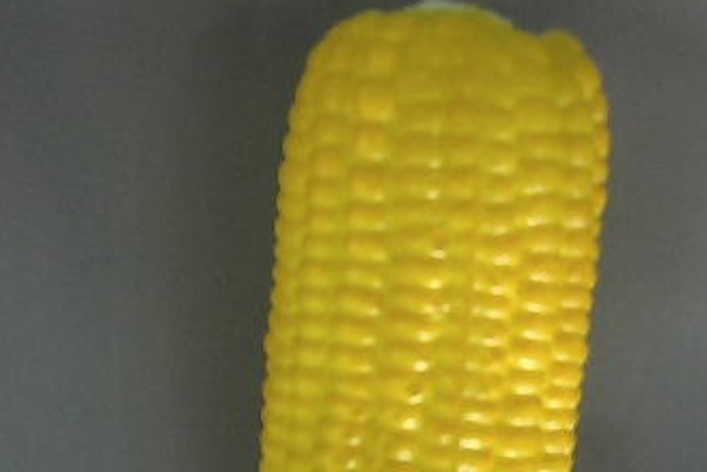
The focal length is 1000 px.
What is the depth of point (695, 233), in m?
0.185
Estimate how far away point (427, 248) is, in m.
0.142
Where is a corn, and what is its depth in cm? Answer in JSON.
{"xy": [442, 195], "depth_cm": 14.1}
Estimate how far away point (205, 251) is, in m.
0.185
